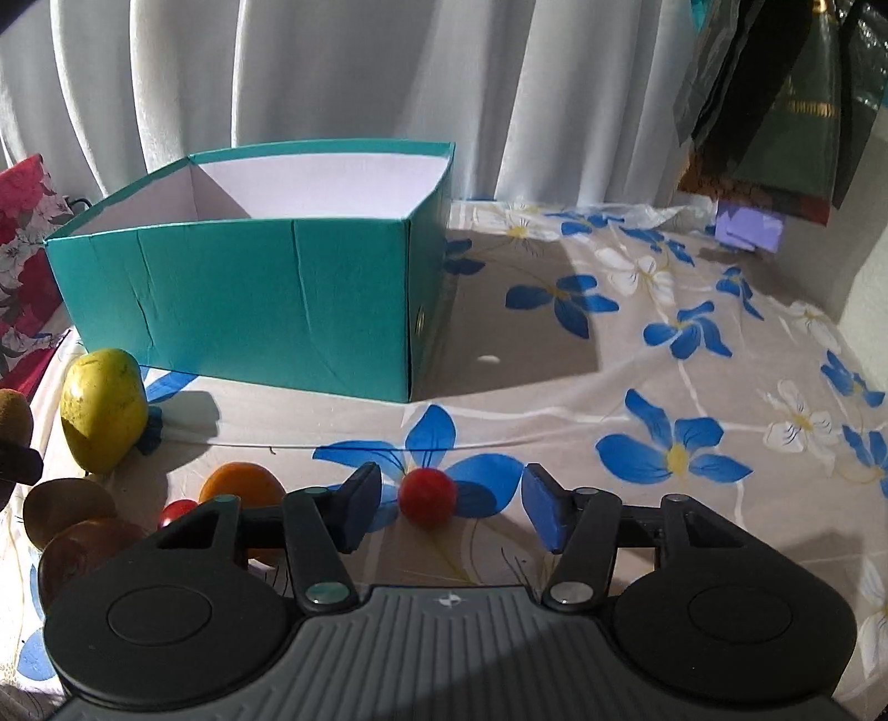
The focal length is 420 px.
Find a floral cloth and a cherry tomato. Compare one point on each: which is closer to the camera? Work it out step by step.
Floral cloth: pixel (639, 389), depth ~ 26.2 cm
Cherry tomato: pixel (428, 495), depth ~ 17.5 cm
Comparison: 17.5 < 26.2
Closer: cherry tomato
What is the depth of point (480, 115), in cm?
44.1
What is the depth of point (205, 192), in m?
0.36
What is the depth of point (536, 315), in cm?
32.0
